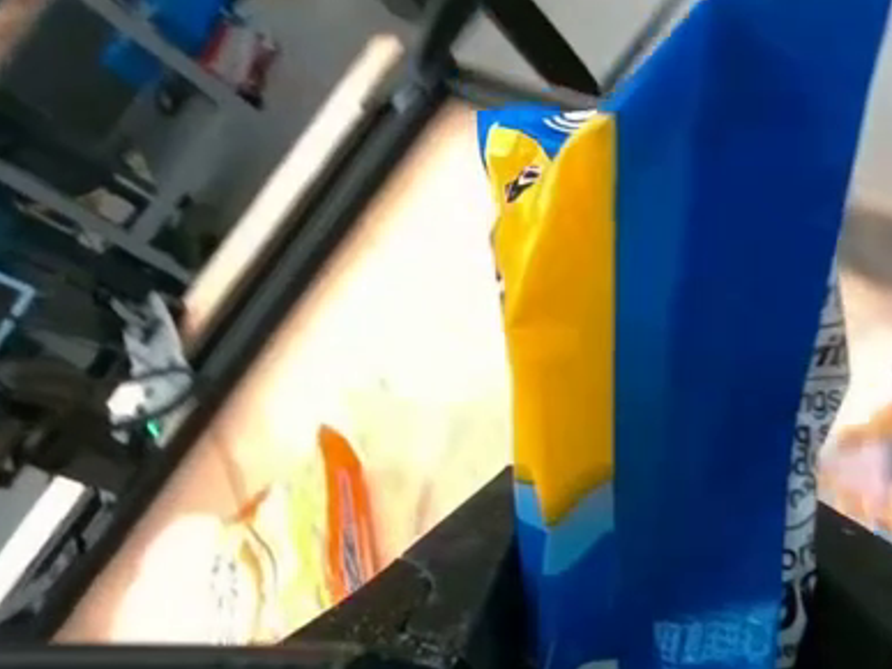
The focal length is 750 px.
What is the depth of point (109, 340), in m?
2.395
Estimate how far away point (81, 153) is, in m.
2.509
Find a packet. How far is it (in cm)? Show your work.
Position in the image: (671, 194)
Opposite edges: (507, 347), (843, 386)
Apparent span = sqrt((843 - 507)^2 + (386 - 347)^2) = 338 px
True span ≈ 3.0 cm
Depth = focal length * true span / apparent span = 750 * 3.0 / 338 = 6.7 cm
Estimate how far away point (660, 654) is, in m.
0.069
